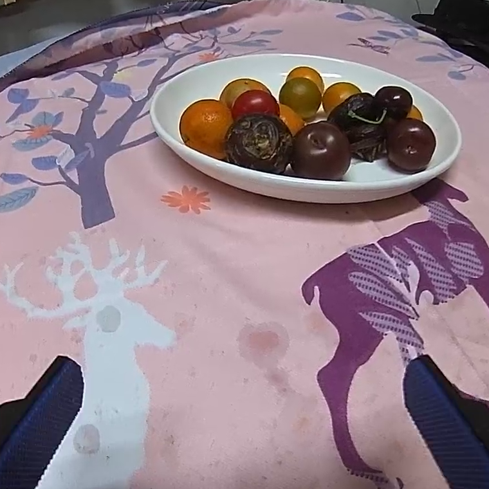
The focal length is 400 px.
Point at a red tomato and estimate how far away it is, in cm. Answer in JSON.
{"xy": [253, 101], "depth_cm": 24.8}
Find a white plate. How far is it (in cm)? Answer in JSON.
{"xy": [356, 186], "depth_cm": 21.7}
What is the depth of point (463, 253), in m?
0.226
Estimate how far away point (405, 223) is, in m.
0.244
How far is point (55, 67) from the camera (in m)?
0.460
